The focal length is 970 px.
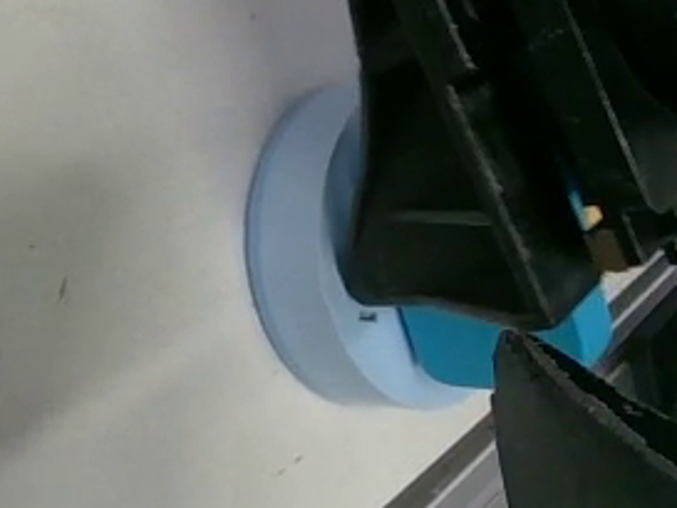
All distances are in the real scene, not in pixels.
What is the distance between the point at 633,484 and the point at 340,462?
8.37 inches

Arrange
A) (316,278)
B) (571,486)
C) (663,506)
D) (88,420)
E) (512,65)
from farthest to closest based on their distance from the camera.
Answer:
(316,278), (88,420), (512,65), (571,486), (663,506)

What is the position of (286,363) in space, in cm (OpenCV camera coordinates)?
(-1.5, 3.1, 28.1)

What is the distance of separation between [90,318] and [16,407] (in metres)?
0.028

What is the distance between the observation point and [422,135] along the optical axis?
21.0 centimetres

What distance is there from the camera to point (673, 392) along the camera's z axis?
448 mm

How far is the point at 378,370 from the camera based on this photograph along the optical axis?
27.0cm

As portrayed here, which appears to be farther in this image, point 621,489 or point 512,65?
point 512,65

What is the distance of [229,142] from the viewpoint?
0.269m

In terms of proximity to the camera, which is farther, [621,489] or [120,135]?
[120,135]

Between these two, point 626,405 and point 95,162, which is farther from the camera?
point 95,162

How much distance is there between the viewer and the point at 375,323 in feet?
0.873

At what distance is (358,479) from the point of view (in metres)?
0.304

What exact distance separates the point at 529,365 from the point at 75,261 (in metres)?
0.136

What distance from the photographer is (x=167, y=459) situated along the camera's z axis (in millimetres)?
251

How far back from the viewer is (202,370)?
0.260 metres

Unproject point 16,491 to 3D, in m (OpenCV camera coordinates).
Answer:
(-0.074, 0.054, 0.218)

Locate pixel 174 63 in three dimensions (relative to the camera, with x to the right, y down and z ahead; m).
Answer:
(-0.044, -0.051, 0.255)

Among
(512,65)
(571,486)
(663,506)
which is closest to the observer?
(663,506)

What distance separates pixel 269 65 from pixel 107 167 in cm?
6.5

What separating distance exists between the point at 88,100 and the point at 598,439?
17.0 centimetres

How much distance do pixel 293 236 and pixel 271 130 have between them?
3.9 centimetres

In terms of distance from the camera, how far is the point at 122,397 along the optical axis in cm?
24.1
